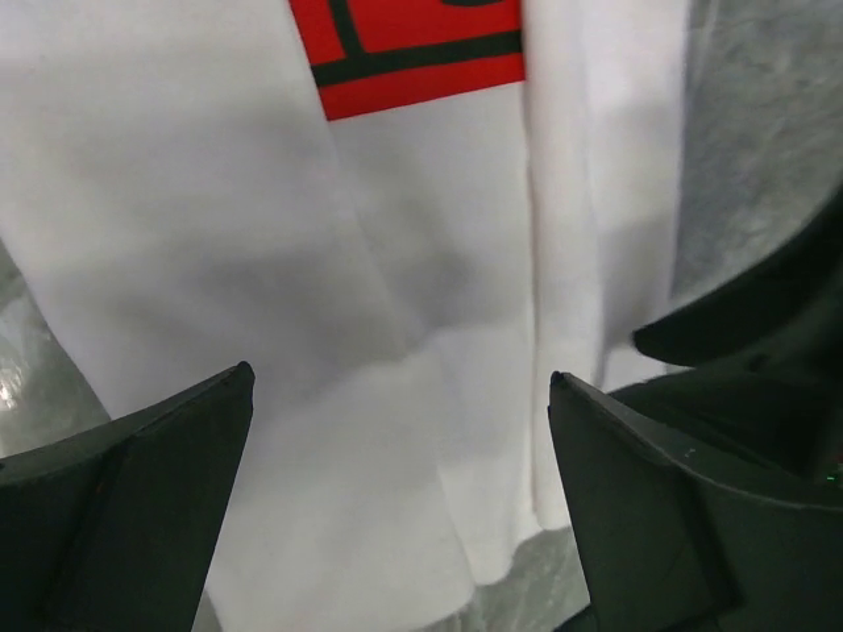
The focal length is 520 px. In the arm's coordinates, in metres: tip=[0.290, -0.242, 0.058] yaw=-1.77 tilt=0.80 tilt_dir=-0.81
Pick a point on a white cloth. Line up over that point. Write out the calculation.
White cloth: at (405, 262)
Spot straight below the gripper: (338, 339)
Offset right in the picture ≈ 0.026 m
Offset up in the picture ≈ 0.027 m
Picture right, in the arm's axes = (cos(yaw), sin(yaw)) = (cos(-1.77), sin(-1.77)) = (-0.198, -0.980)
Picture up, in the arm's axes = (-sin(yaw), cos(yaw)) = (0.980, -0.198)
Move = offset right * picture right + offset up * picture up = 0.026 * (-0.198, -0.980) + 0.027 * (0.980, -0.198) = (0.021, -0.031) m
Goal = tip + move = (0.290, -0.242) + (0.021, -0.031) = (0.311, -0.273) m
Distance to move = sqrt(0.021^2 + (-0.031)^2) = 0.037 m
Lined up before the move (within 0.02 m)? 0.037 >= 0.02, so no
